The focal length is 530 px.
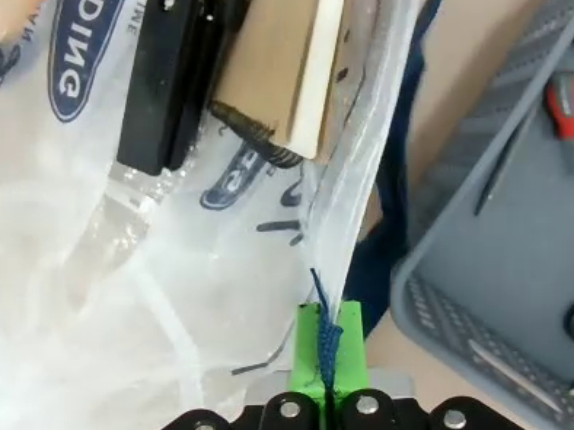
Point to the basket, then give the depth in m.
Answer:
(493, 276), 0.338 m

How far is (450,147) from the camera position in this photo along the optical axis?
0.988 feet

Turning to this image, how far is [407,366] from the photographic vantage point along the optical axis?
0.351 meters

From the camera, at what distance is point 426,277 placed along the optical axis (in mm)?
344

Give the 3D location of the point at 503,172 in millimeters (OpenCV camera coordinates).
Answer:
(142, -27, 330)

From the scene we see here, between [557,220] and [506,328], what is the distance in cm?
8.1

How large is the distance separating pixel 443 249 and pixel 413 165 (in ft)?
0.195

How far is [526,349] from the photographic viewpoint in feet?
1.115

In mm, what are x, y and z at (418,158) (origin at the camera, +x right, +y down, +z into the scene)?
(85, -36, 335)

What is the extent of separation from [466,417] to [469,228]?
0.847 ft

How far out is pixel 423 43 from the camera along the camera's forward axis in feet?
1.084

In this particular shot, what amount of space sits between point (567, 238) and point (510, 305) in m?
0.061

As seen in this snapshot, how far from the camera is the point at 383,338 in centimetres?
35.2

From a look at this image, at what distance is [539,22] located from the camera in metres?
0.278

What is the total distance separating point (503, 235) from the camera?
33.5cm
